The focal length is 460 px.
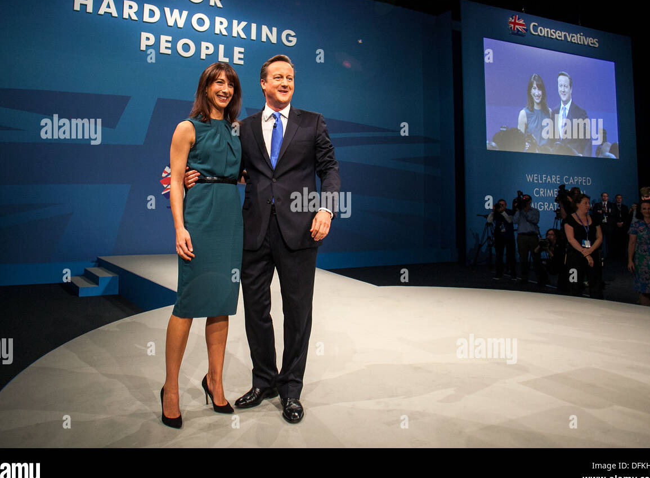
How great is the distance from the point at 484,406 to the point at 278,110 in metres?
1.29

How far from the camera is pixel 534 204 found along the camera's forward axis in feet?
29.4

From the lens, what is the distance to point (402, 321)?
289cm

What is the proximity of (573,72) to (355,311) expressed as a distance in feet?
28.9

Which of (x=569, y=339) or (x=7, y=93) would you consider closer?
(x=569, y=339)

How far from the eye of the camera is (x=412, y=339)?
2.49 meters

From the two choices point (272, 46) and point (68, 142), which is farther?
point (272, 46)

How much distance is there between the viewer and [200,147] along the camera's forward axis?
156cm

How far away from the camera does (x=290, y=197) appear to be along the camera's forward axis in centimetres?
164

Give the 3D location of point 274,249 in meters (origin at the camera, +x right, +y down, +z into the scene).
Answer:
(-0.18, 0.04, 1.66)

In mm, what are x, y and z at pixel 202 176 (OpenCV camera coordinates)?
(-424, -216, 1584)

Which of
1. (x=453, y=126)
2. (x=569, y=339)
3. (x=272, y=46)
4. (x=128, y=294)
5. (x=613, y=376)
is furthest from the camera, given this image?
(x=453, y=126)

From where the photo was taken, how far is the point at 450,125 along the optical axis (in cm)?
833

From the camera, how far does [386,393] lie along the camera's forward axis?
174 cm

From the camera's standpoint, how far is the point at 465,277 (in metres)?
6.75

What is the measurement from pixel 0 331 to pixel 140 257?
247 centimetres

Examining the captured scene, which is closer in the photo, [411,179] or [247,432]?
[247,432]

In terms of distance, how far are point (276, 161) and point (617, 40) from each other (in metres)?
11.4

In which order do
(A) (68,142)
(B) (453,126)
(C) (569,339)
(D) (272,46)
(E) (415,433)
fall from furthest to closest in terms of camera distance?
(B) (453,126), (D) (272,46), (A) (68,142), (C) (569,339), (E) (415,433)

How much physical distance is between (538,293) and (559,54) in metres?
7.40

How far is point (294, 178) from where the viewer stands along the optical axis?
5.46 ft

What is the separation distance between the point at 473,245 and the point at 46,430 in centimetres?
755

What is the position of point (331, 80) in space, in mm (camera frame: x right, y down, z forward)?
(99, -2555, 7366)
